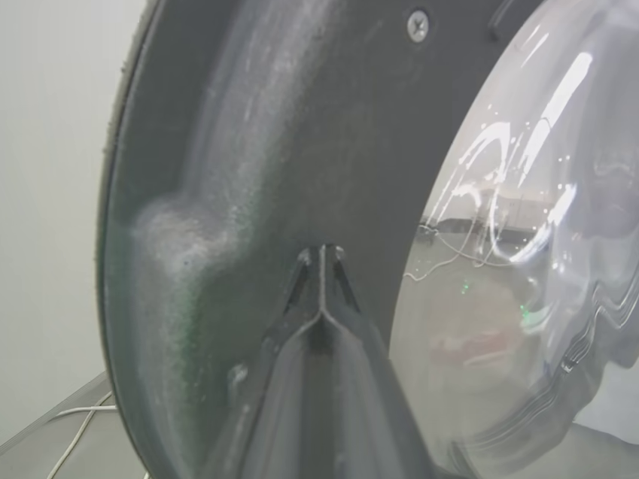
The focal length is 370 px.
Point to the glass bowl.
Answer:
[566, 237]

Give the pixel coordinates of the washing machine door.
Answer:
(271, 162)

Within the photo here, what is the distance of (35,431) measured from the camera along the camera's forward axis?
74.7cm

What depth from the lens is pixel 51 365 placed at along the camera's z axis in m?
0.713

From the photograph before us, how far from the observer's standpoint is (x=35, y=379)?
2.286 feet

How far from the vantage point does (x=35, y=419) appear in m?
0.720

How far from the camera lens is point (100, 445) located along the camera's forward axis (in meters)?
0.711
